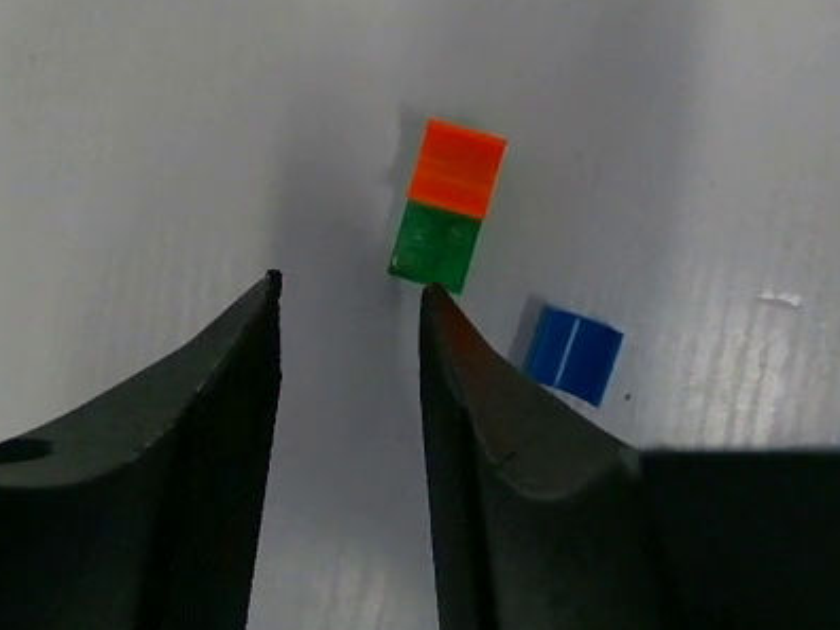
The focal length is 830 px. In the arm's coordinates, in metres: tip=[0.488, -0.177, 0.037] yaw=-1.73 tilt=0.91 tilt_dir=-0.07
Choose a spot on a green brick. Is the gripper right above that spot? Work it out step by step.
Green brick: pixel (435, 247)
Going straight down, the gripper lands at: (368, 289)
Offset right in the picture ~ 0.015 m
Offset up in the picture ~ 0.009 m
Picture right, in the arm's axes = (cos(yaw), sin(yaw)) = (cos(-1.73), sin(-1.73)) = (-0.159, -0.987)
Picture up, in the arm's axes = (-sin(yaw), cos(yaw)) = (0.987, -0.159)
Move = offset right * picture right + offset up * picture up = 0.015 * (-0.159, -0.987) + 0.009 * (0.987, -0.159) = (0.006, -0.016) m
Goal = tip + move = (0.488, -0.177) + (0.006, -0.016) = (0.494, -0.193) m
Distance to move = sqrt(0.006**2 + (-0.016)**2) = 0.017 m
Lined up (within 0.02 m)? 0.017 < 0.02, so yes
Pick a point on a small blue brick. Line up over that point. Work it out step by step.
Small blue brick: pixel (573, 353)
Going straight down, the gripper lands at: (368, 289)
Offset right in the picture ~ 0.042 m
Offset up in the picture ~ -0.011 m
Picture right, in the arm's axes = (cos(yaw), sin(yaw)) = (cos(-1.73), sin(-1.73)) = (-0.159, -0.987)
Picture up, in the arm's axes = (-sin(yaw), cos(yaw)) = (0.987, -0.159)
Move = offset right * picture right + offset up * picture up = 0.042 * (-0.159, -0.987) + (-0.011) * (0.987, -0.159) = (-0.018, -0.040) m
Goal = tip + move = (0.488, -0.177) + (-0.018, -0.040) = (0.470, -0.217) m
Distance to move = sqrt((-0.018)**2 + (-0.040)**2) = 0.044 m
Lined up before moving (within 0.02 m)? 0.044 >= 0.02, so no
